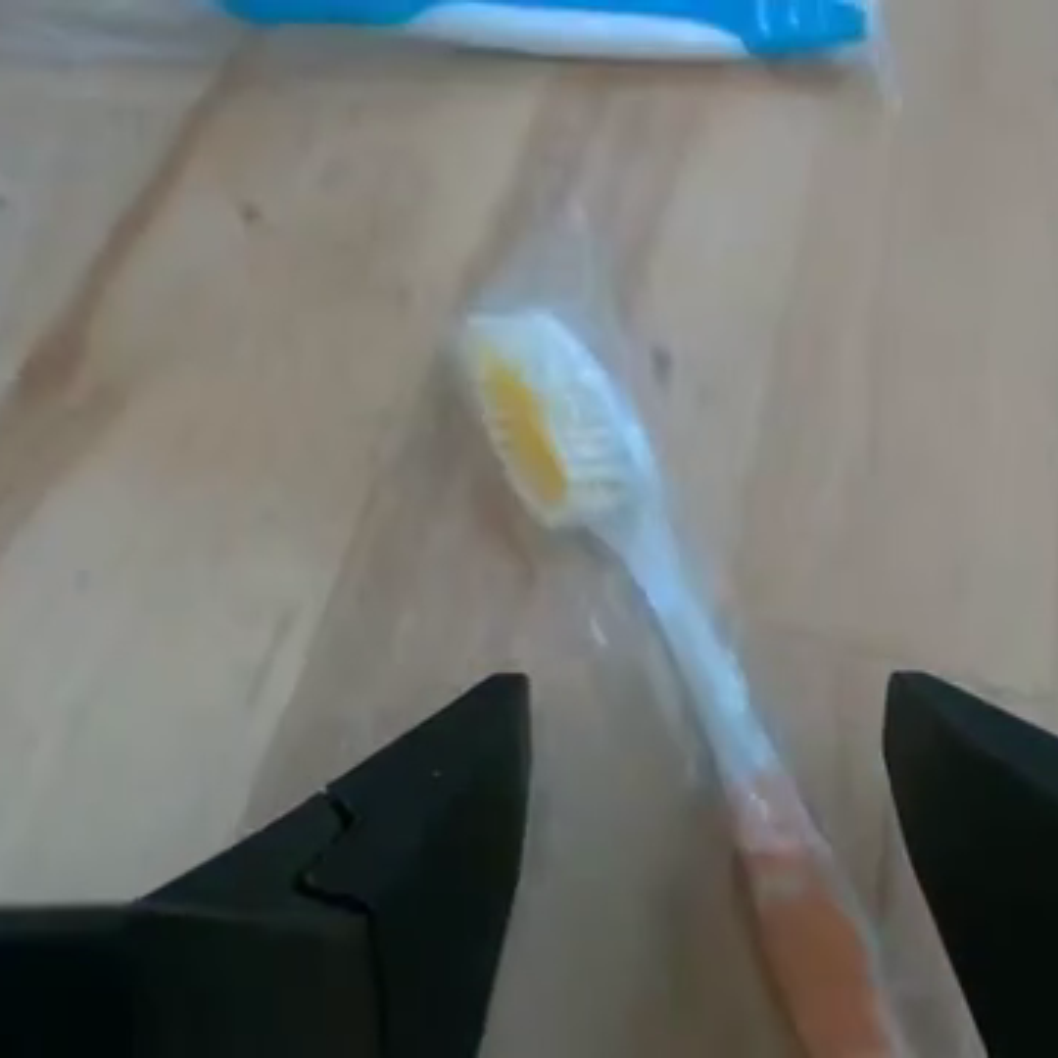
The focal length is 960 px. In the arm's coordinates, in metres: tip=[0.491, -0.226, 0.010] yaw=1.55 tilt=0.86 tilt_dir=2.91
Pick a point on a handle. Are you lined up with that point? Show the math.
Handle: at (780, 880)
Going straight down, the gripper lands at: (677, 729)
Error right in the picture ≈ 0.012 m
Error up in the picture ≈ -0.018 m
Picture right, in the arm's axes = (cos(yaw), sin(yaw)) = (cos(1.55), sin(1.55)) = (0.021, 1.000)
Picture up, in the arm's axes = (-sin(yaw), cos(yaw)) = (-1.000, 0.021)
Move = error right × picture right + error up × picture up = 0.012 × (0.021, 1.000) + (-0.018) × (-1.000, 0.021) = (0.018, 0.012) m
New position = tip + move = (0.491, -0.226) + (0.018, 0.012) = (0.509, -0.214) m
Distance to move = √(0.018² + 0.012²) = 0.022 m
Lined up (within 0.02 m)? 0.022 ≥ 0.02, so no
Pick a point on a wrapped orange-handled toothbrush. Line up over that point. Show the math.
Wrapped orange-handled toothbrush: at (653, 601)
Going straight down, the gripper lands at: (677, 729)
Error right in the picture ≈ -0.003 m
Error up in the picture ≈ 0.017 m
Picture right, in the arm's axes = (cos(yaw), sin(yaw)) = (cos(1.55), sin(1.55)) = (0.021, 1.000)
Picture up, in the arm's axes = (-sin(yaw), cos(yaw)) = (-1.000, 0.021)
Move = error right × picture right + error up × picture up = -0.003 × (0.021, 1.000) + 0.017 × (-1.000, 0.021) = (-0.017, -0.003) m
New position = tip + move = (0.491, -0.226) + (-0.017, -0.003) = (0.474, -0.229) m
Distance to move = √((-0.017)² + (-0.003)²) = 0.017 m
Lined up before the move (within 0.02 m)? 0.017 < 0.02, so yes
